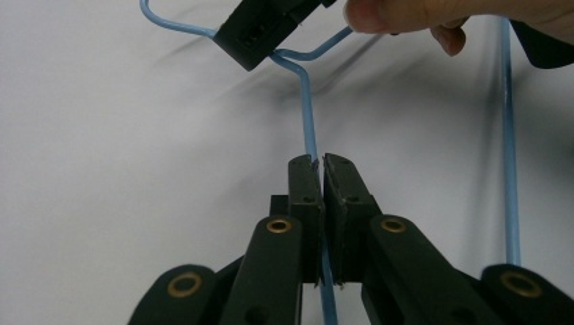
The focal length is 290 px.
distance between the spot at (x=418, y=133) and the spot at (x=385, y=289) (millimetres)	106
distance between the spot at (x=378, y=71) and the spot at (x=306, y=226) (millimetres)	130
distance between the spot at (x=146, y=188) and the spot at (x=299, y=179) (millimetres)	95
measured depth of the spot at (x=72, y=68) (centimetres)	19.5
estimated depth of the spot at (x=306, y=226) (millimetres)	77
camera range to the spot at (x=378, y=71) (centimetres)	17.4
